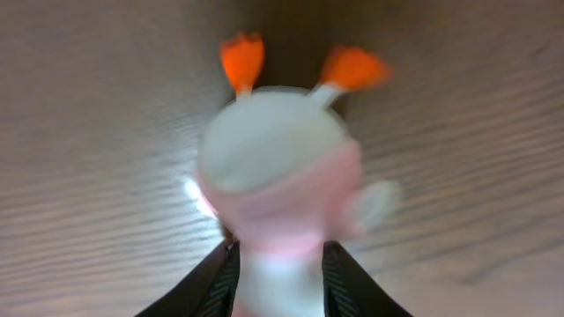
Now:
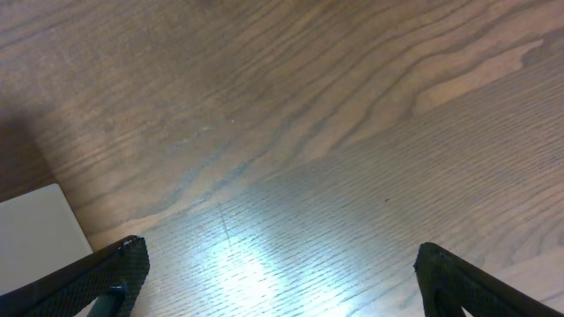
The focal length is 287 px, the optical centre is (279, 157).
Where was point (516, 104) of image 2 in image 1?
out of view
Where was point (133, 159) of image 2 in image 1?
out of view
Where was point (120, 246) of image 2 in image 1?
on the gripper
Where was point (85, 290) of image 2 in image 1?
on the gripper
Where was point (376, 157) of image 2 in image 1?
out of view
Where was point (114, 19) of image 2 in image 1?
out of view
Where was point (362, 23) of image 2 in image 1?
out of view
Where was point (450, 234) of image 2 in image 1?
out of view
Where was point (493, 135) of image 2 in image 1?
out of view
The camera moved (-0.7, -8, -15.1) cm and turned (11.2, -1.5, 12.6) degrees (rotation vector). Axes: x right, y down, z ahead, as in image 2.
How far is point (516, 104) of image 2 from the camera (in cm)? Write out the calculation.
In image 1: out of view, so can't triangulate
Depth ≈ 25.2 cm
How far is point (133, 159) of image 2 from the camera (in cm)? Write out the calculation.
In image 1: out of view, so can't triangulate
Depth ≈ 25.6 cm
